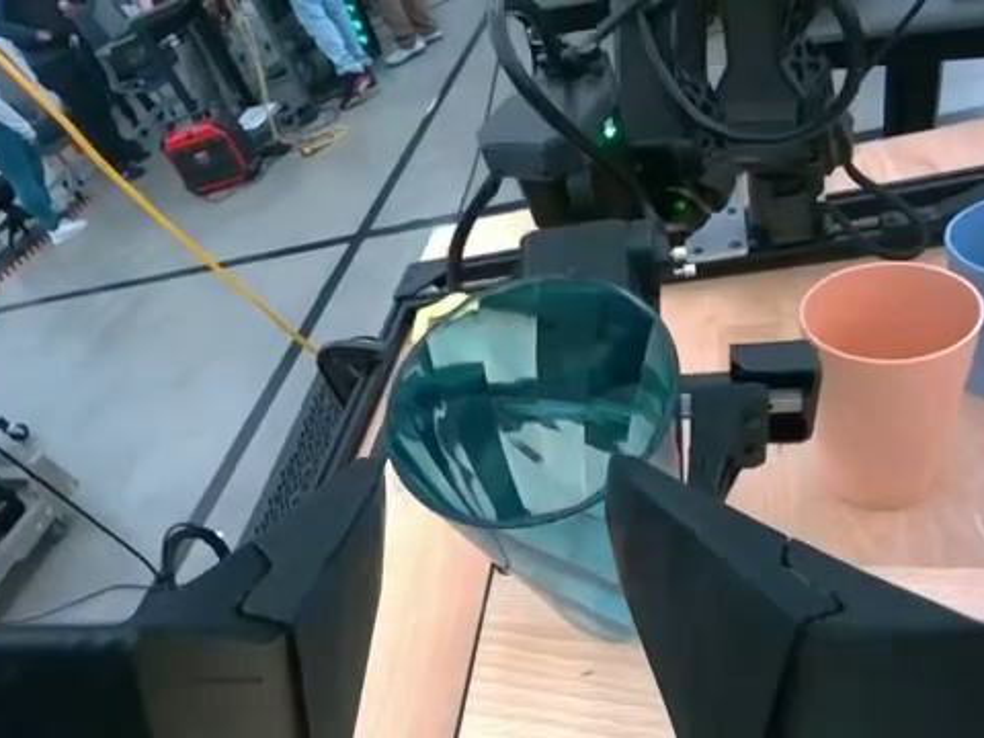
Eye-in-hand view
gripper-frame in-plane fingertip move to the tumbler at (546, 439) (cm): 3 right / 5 down
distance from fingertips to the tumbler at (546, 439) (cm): 15
